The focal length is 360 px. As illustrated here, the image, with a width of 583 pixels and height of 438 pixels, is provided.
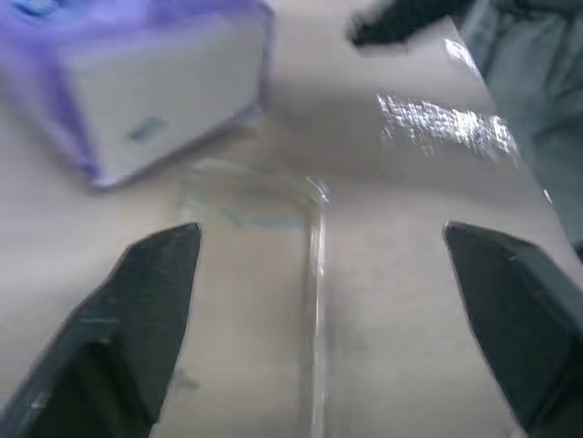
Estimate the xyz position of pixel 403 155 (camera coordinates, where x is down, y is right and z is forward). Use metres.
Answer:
(-0.036, 0.061, 0.198)

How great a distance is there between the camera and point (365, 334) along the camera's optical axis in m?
0.132

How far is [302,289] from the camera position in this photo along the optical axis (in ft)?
0.453

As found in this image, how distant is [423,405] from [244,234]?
0.293 feet

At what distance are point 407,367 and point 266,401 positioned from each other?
51mm

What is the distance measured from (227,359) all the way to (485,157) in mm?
186

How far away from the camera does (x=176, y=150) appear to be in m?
0.165

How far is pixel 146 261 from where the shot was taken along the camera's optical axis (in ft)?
0.230

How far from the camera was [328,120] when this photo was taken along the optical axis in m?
0.205

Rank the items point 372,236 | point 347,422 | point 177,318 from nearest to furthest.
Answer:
point 177,318 → point 347,422 → point 372,236

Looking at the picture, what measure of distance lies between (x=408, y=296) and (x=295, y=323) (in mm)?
48

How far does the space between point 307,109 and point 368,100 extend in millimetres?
43

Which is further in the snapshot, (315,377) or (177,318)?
(315,377)

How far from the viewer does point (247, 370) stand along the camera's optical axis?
0.382 feet

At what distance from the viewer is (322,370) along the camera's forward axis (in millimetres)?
121

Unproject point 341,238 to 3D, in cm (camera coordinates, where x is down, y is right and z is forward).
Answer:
(0.8, 2.1, 15.6)

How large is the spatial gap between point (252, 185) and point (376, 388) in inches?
3.81

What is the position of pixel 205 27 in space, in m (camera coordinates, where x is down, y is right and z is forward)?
(-0.074, -0.033, 0.137)

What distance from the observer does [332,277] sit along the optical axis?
0.144m

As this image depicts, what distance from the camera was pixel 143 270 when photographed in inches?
2.67

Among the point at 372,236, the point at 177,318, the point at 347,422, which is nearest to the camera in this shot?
the point at 177,318

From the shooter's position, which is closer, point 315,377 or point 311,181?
point 315,377
